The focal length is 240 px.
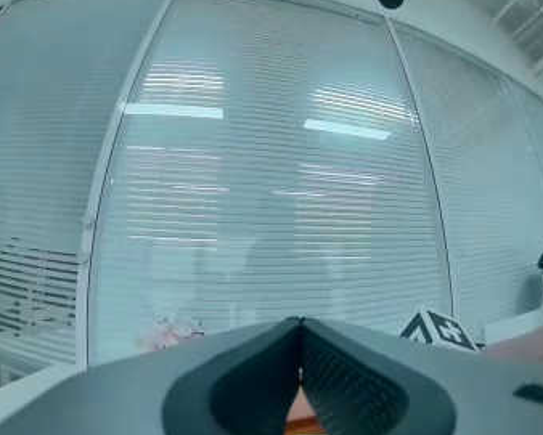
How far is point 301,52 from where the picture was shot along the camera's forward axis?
31.55 inches

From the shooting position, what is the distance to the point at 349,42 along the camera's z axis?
854mm

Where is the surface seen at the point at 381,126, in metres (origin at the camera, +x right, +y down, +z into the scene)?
(0.393, -0.327, 0.774)

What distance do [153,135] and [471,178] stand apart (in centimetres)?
117.5

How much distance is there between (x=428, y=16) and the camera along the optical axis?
1012 mm

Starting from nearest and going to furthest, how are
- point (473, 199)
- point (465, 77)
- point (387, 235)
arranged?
point (387, 235), point (473, 199), point (465, 77)

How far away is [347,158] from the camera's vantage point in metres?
0.729

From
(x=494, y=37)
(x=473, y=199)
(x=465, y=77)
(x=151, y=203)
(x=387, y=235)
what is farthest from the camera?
(x=494, y=37)

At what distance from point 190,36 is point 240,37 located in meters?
0.191

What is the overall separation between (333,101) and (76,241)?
894 millimetres

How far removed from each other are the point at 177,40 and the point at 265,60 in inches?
13.54

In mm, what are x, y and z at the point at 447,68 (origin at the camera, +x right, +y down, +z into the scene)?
(912, -774, 930)

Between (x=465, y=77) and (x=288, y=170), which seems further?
(x=465, y=77)

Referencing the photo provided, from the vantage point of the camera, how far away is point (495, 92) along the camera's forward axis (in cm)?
97.8

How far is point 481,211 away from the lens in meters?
0.763

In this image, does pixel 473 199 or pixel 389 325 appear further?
pixel 473 199

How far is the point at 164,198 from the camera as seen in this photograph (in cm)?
63.5

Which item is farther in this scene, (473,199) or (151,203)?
(473,199)

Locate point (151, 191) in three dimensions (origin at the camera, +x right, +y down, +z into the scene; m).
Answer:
(-0.328, -0.066, 0.633)

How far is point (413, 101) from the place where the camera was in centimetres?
82.4

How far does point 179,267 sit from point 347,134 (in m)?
0.653

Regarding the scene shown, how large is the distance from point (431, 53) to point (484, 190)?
0.769 metres

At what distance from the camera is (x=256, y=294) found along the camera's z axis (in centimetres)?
62.0
